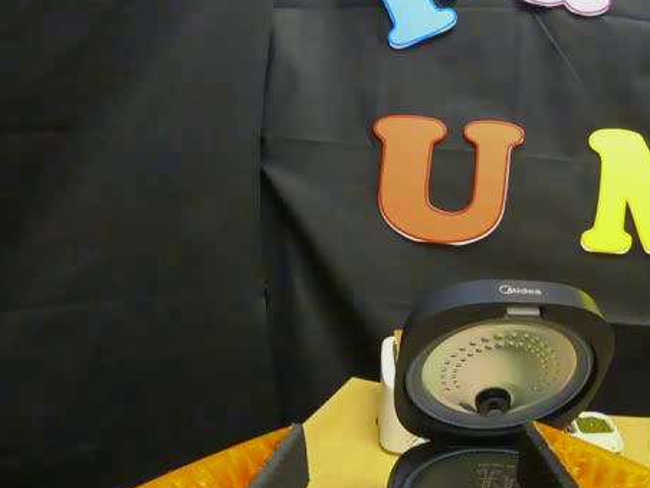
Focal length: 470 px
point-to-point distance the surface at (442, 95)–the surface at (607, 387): 796 mm
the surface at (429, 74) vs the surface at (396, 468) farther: The surface at (429, 74)
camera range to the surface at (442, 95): 885 mm
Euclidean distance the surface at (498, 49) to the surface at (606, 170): 365 mm
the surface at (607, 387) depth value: 792 mm
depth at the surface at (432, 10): 864 mm
